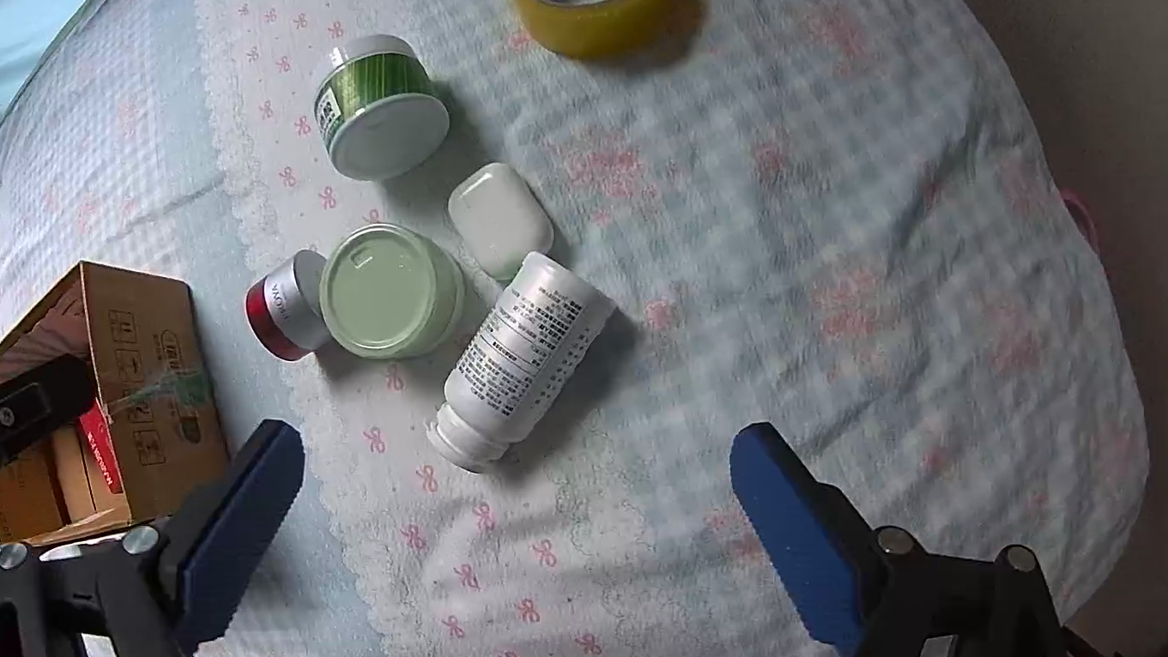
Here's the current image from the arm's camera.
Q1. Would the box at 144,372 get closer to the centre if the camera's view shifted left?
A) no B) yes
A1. B) yes

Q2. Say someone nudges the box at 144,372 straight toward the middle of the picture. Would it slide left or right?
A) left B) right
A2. B) right

